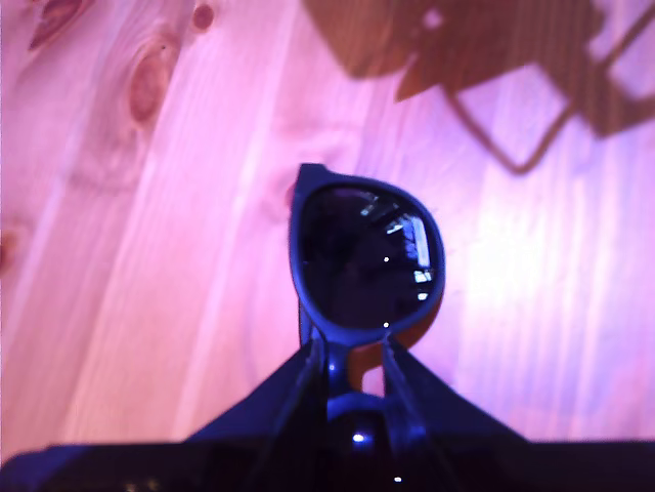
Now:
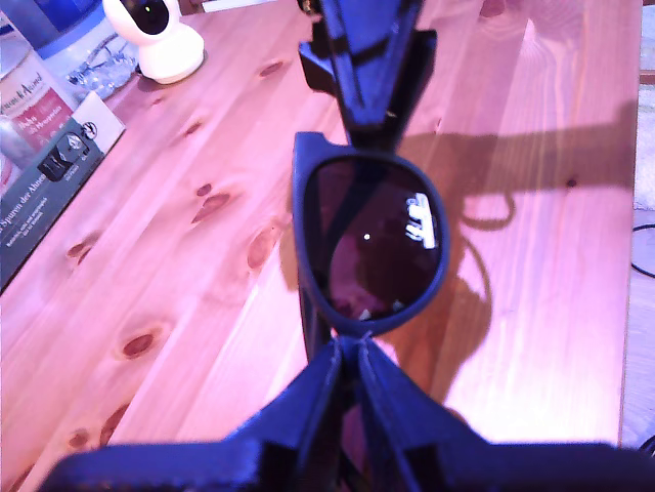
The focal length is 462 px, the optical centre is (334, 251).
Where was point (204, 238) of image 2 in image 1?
[53, 76]
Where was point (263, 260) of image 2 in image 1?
[156, 108]
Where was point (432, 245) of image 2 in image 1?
moved
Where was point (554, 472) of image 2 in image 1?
on the gripper
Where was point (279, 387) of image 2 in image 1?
[216, 321]
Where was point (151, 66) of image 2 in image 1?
out of view
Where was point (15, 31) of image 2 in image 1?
out of view
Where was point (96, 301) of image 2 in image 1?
out of view
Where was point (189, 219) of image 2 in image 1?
[24, 45]
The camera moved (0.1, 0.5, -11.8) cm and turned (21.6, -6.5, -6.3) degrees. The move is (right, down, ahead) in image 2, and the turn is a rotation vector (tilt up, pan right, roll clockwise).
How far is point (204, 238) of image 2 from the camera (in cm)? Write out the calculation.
Match in image 1: (53, 76)
Lens distortion: small
With the camera's turn undone = (53, 76) rotated by (-21.6, 6.5, 6.3) degrees = (147, 239)
Shift in x = 147 − 204 = -57 px
Pixels from centre = 147 − 334 = -187 px
Depth = (focal length × move right − pixels from centre × move ahead) / shift = (462 × 0.1 − (-187) × (-11.8)) / (-57) = (46.2 − 2206.6) / (-57) = -2160.4 / (-57) = 37.9 cm
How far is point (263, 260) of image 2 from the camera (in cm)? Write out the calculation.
Match in image 1: (156, 108)
Lens distortion: small
With the camera's turn undone = (156, 108) rotated by (-21.6, 6.5, 6.3) degrees = (227, 274)
Shift in x = 227 − 263 = -36 px
Pixels from centre = 227 − 334 = -107 px
Depth = (focal length × move right − pixels from centre × move ahead) / shift = (462 × 0.1 − (-107) × (-11.8)) / (-36) = (46.2 − 1262.6) / (-36) = -1216.4 / (-36) = 33.8 cm
